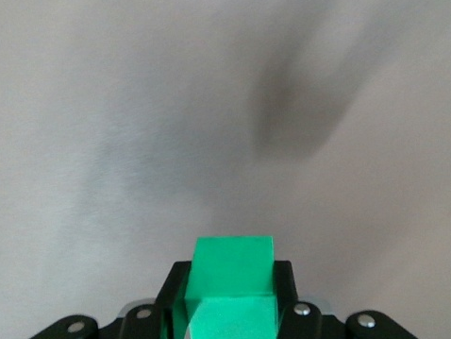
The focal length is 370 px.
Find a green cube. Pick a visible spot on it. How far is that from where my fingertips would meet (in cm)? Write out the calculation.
Where the fingertips would meet: at (232, 279), depth ≈ 16.4 cm
Green cube: at (230, 306), depth ≈ 13.6 cm
Forward = object depth - fingertip depth = 13.6 - 16.4 = -2.8 cm
Right of the fingertips ≈ 0.1 cm
Down from the fingertips ≈ 0.0 cm
Straight-line distance = √(forward² + right² + down²) = √((-2.8)² + 0.1² + 0.0²) = 2.8 cm
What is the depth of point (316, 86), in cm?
21.2
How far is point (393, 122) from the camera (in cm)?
22.5
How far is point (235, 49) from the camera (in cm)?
20.1
